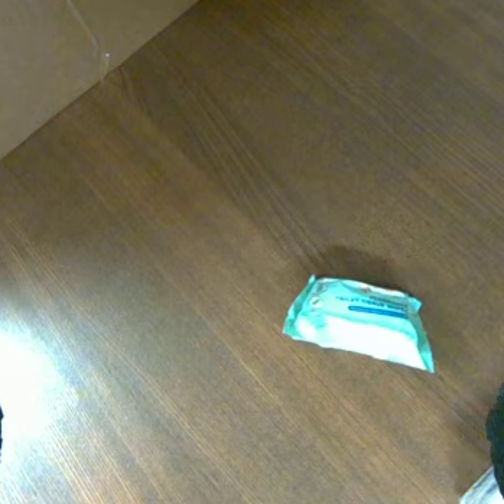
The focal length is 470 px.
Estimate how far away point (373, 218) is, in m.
0.464
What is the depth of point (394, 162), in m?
0.478
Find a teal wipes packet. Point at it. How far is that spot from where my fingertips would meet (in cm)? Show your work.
Where the fingertips would meet: pixel (257, 411), depth ≈ 9.5 cm
Teal wipes packet: pixel (355, 316), depth ≈ 39.0 cm
Ahead = object depth - fingertip depth = 39.0 - 9.5 = 29.5 cm
Right of the fingertips ≈ 7.8 cm
Down from the fingertips ≈ 2.6 cm
Distance = sqrt(ahead^2 + right^2 + down^2) = sqrt(29.5^2 + 7.8^2 + 2.6^2) = 30.6 cm
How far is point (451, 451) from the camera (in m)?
0.397
